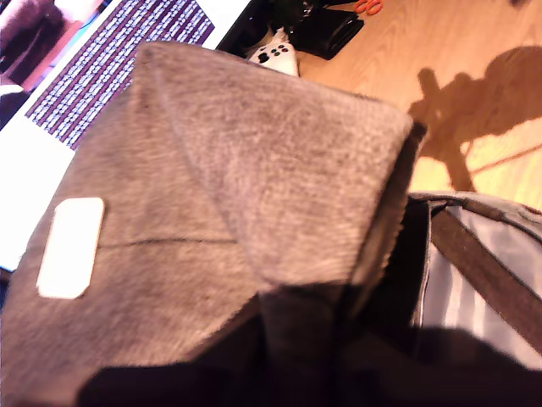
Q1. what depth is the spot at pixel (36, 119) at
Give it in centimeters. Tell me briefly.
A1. Relative to the camera, the spot at pixel (36, 119) sits at a depth of 44.4 cm.

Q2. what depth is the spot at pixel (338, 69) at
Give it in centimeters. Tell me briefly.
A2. Relative to the camera, the spot at pixel (338, 69) sits at a depth of 62.8 cm.

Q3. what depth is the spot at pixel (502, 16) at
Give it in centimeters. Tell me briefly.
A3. Relative to the camera, the spot at pixel (502, 16) sits at a depth of 51.8 cm.

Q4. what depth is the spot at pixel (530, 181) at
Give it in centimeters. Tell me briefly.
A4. Relative to the camera, the spot at pixel (530, 181) sits at a depth of 39.4 cm.

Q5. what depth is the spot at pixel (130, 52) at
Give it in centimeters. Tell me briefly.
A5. Relative to the camera, the spot at pixel (130, 52) sits at a depth of 50.1 cm.

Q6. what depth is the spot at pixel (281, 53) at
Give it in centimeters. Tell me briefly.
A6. Relative to the camera, the spot at pixel (281, 53) sits at a depth of 65.1 cm.

